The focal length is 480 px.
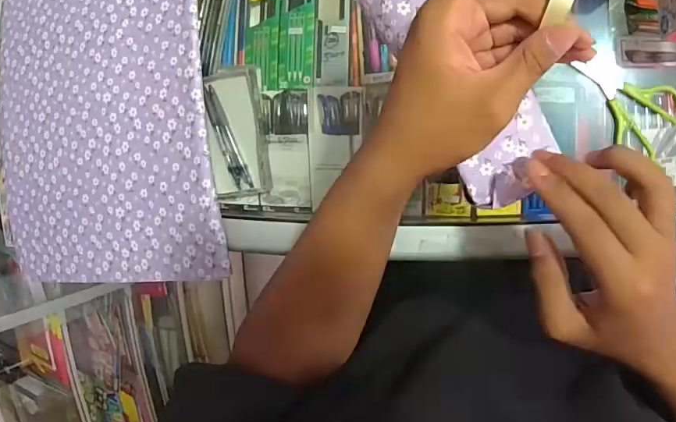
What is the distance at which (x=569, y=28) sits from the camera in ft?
0.72

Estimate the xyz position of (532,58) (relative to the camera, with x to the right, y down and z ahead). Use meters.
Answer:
(0.100, -0.078, 0.225)

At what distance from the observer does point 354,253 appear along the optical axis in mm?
312

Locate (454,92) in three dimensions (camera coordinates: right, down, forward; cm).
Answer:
(5.8, -5.9, 23.0)

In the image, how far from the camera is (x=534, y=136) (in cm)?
28.0

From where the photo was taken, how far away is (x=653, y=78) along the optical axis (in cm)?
47.8

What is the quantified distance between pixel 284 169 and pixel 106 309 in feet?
2.22

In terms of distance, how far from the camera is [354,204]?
0.940 feet

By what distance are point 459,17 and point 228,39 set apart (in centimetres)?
46.4

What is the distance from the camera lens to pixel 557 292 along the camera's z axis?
25.6cm

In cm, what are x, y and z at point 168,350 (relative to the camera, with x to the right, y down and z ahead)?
(-56.0, 46.2, 144.4)

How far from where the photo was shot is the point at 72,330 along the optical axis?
1030 millimetres

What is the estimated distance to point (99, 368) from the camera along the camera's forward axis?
1.02 metres

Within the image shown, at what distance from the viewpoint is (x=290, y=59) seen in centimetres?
59.0
